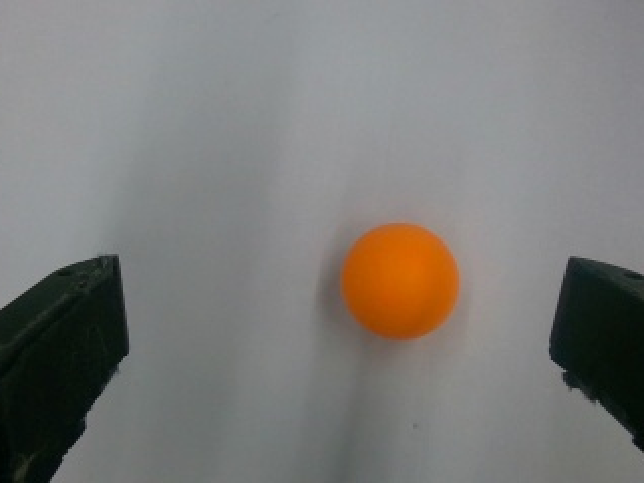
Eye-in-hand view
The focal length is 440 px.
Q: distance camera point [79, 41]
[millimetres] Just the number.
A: 220
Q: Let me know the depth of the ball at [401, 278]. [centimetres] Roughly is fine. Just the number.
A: 14
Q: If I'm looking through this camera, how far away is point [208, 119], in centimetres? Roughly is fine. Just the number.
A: 20
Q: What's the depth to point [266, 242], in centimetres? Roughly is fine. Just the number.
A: 19
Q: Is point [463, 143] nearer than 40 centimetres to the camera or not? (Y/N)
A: Y
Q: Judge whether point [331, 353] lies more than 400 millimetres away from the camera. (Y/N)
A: N
